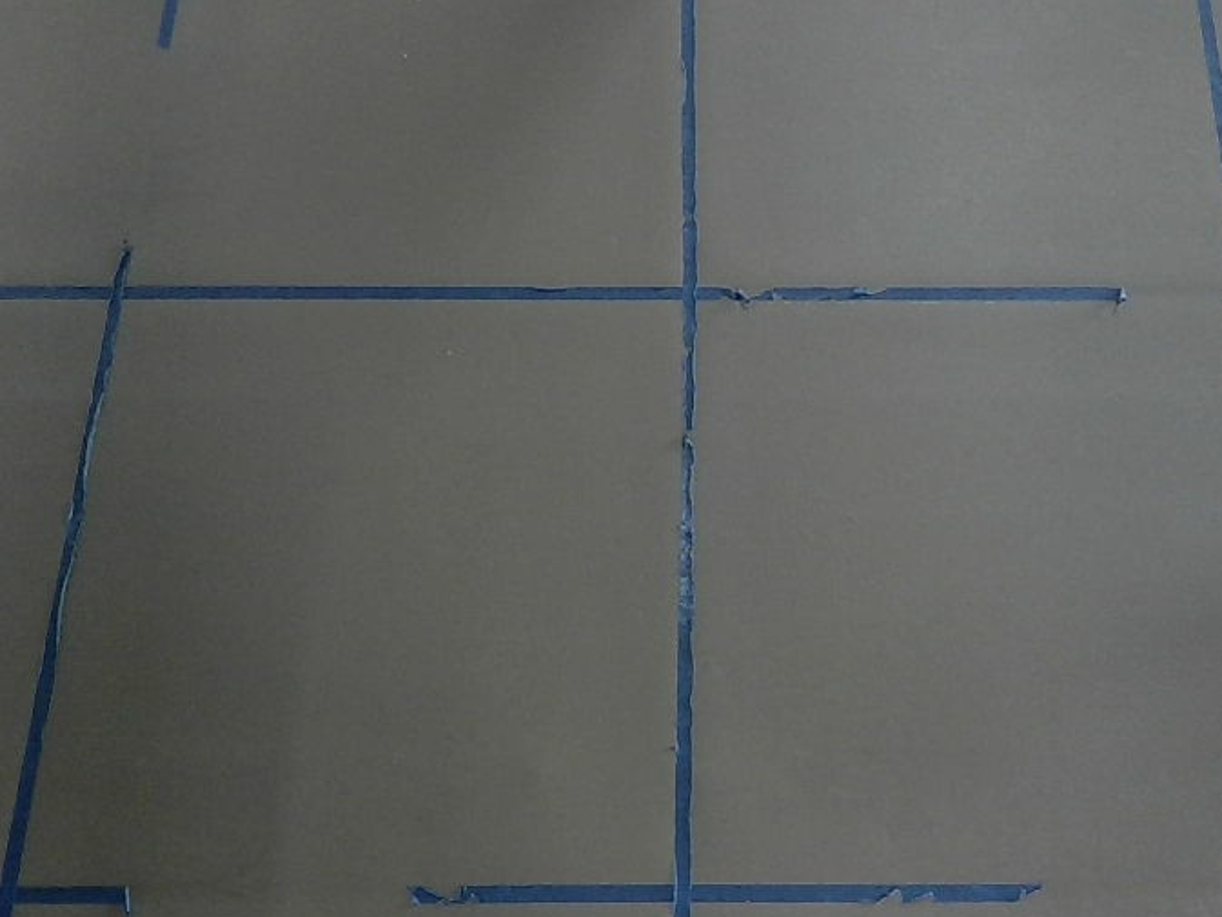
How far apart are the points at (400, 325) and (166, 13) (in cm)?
33.4
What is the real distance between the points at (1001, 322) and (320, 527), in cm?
48.8
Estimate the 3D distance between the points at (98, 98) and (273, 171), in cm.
14.8
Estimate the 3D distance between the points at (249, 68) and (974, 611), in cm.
67.2
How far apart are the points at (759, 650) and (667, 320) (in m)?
0.244
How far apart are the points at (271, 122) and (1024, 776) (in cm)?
70.6
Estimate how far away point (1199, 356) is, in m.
0.886
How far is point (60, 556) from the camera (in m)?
0.824
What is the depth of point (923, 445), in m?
0.858
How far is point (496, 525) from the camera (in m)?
0.835
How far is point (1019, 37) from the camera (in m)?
0.974
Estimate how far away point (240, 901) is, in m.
0.750
